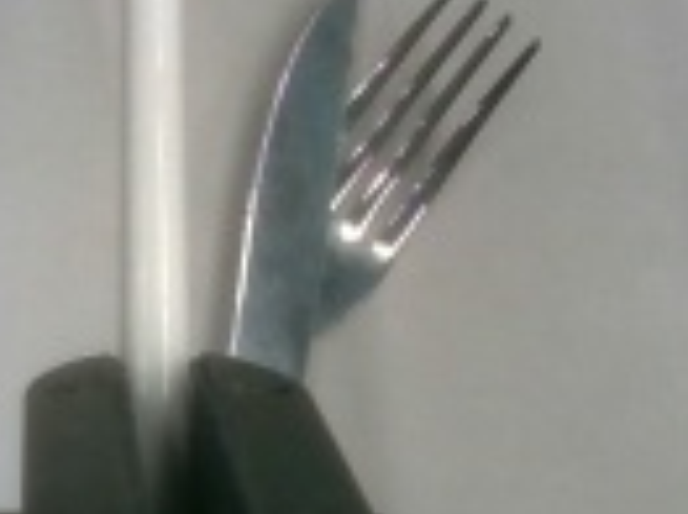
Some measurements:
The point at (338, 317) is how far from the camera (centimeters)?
20.8 cm

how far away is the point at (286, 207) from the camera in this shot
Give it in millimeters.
200 mm

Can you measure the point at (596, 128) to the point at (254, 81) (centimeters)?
6.5 cm

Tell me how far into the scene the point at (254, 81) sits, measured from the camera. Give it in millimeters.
210 mm

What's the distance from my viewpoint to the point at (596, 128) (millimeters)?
231 mm

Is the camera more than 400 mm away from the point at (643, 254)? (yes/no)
No

